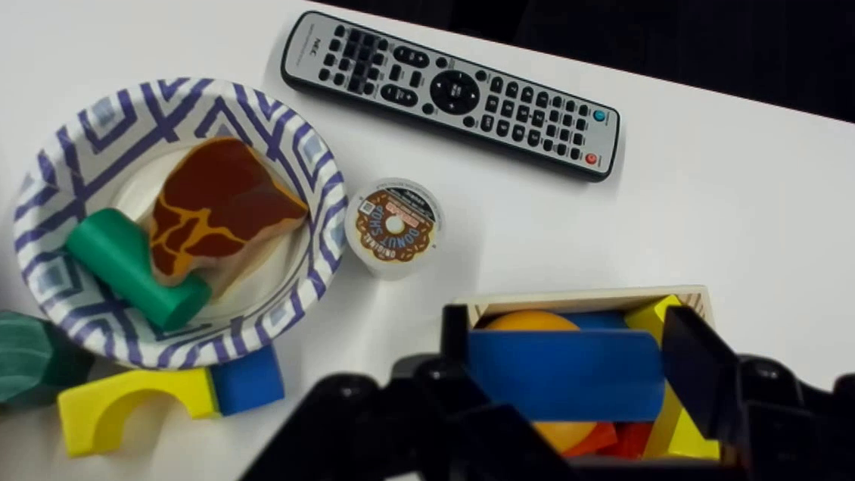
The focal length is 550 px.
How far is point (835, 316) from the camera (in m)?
0.373
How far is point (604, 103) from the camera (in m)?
0.379
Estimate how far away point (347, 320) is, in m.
0.312
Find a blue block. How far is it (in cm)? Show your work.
Location: (570, 376)
Endpoints: (565, 331), (565, 420)
Span in the image = 420 − 331 = 89 px
Actual span ≈ 2.7 cm
Distance = focal length × actual span / span in the image = 550 × 2.7 / 89 = 16.7 cm
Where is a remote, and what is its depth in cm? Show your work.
Location: (349, 59)
Endpoints: (286, 43), (617, 145)
Span in the image = √((617 − 286)² + (145 − 43)²) = 346 px
Actual span ≈ 20.9 cm
Distance = focal length × actual span / span in the image = 550 × 20.9 / 346 = 33.2 cm
